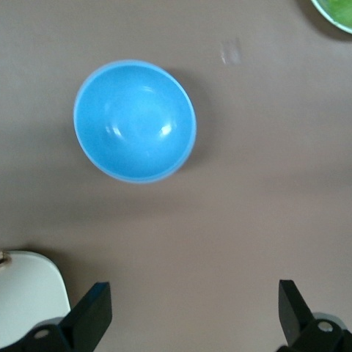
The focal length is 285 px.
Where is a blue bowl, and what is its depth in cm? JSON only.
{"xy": [135, 121], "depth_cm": 36.6}
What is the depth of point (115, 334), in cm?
47.3
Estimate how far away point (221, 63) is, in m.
0.356
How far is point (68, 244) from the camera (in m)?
0.417
